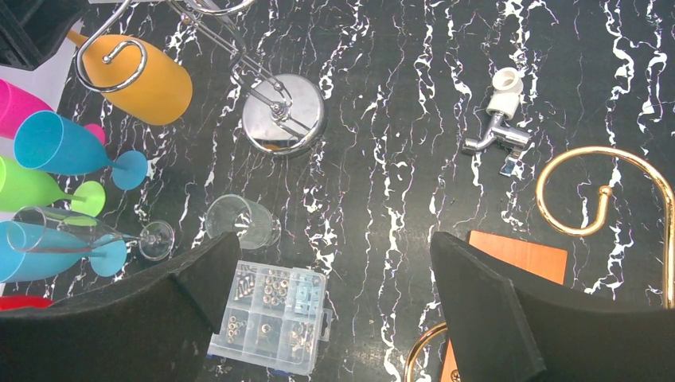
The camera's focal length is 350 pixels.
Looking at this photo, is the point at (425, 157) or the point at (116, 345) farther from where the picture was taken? The point at (425, 157)
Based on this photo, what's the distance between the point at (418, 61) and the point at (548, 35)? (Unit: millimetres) About 196 mm
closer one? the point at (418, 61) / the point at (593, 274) The point at (593, 274)
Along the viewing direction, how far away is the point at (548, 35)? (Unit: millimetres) About 518 mm
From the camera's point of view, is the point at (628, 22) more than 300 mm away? Yes
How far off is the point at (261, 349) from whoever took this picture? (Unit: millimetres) About 478 mm
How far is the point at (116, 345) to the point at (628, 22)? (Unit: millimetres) About 692 mm
